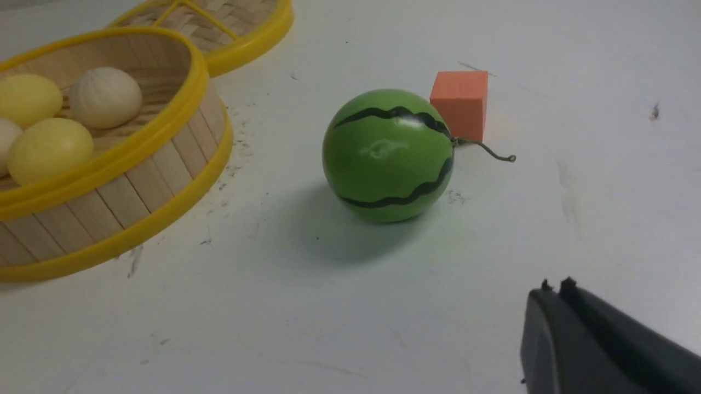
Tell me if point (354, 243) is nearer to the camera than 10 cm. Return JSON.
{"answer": false}
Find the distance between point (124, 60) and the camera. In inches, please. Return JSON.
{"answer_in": 17.5}
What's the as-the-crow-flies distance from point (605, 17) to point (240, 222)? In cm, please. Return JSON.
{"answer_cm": 34.9}
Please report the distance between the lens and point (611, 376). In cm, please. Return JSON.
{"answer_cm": 8.2}
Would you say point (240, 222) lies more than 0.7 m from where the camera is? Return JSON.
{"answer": false}
